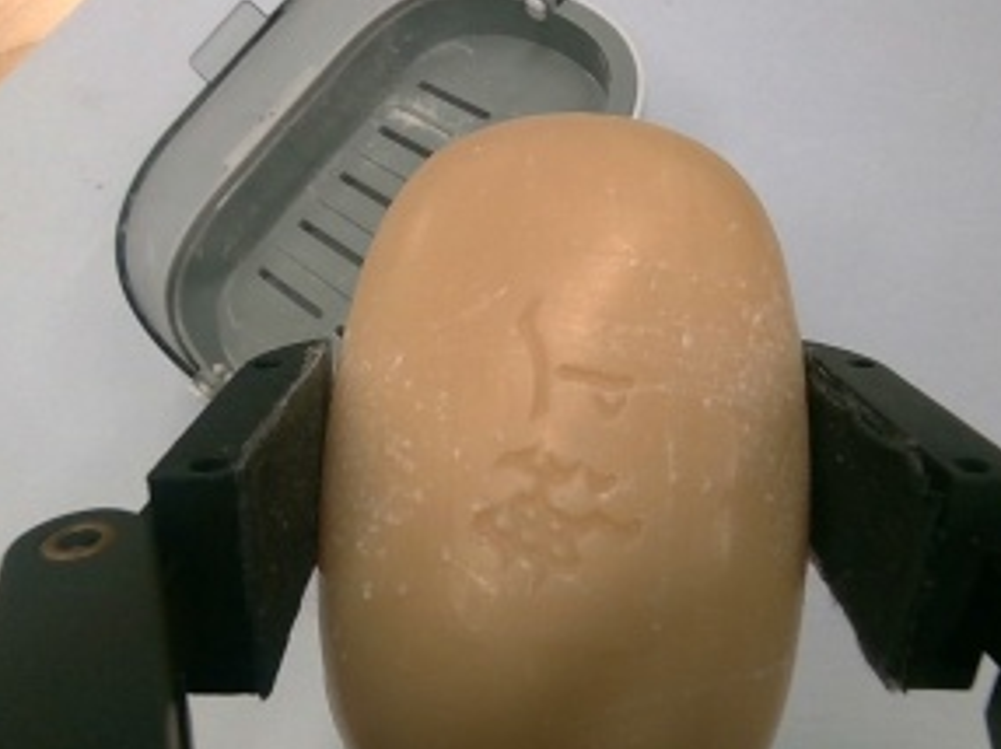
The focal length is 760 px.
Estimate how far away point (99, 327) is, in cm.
22.6
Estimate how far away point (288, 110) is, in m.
0.189
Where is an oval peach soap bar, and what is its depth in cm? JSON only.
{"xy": [565, 474], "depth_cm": 7.6}
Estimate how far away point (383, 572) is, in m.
0.080
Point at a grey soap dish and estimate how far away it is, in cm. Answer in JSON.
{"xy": [376, 71], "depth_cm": 19.7}
